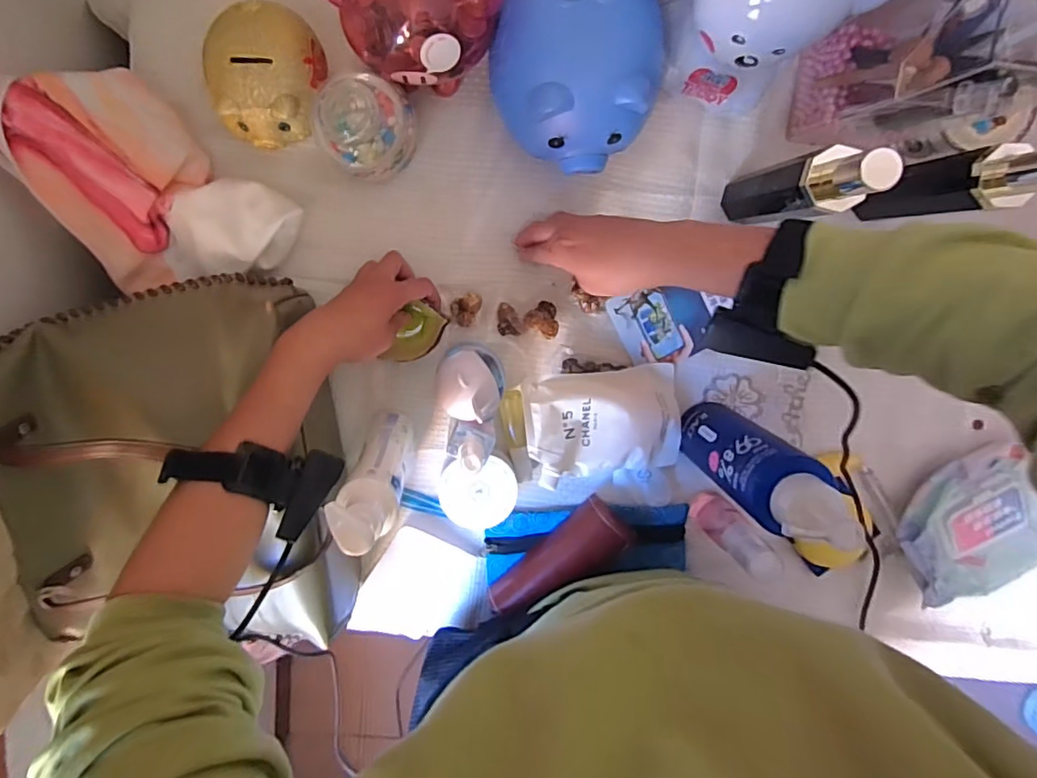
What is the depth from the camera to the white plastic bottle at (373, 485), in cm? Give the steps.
Edges: (411, 425), (339, 549)
Real size across the view ≈ 12.0 cm
Size in the image = √((411 − 339)² + (549 − 425)²) = 143 px
Focal length ≈ 540 px
Distance = focal length × real size / size in the image = 540 × 12.0 / 143 = 45.3 cm
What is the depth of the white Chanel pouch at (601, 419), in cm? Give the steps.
Edges: (524, 424), (680, 424)
Real size across the view ≈ 15.3 cm
Size in the image = 680 − 524 = 156 px
Distance = focal length × real size / size in the image = 540 × 15.3 / 156 = 53.0 cm
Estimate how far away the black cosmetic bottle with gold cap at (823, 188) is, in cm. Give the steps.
Edges: (724, 213), (902, 159)
Real size across the view ≈ 15.3 cm
Size in the image = √((902 − 724)² + (213 − 159)²) = 186 px
Distance = focal length × real size / size in the image = 540 × 15.3 / 186 = 44.4 cm
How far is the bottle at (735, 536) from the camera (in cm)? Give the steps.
Edges: (693, 499), (779, 575)
Real size across the view ≈ 10.9 cm
Size in the image = √((779 − 693)² + (575 − 499)²) = 115 px
Distance = focal length × real size / size in the image = 540 × 10.9 / 115 = 51.2 cm
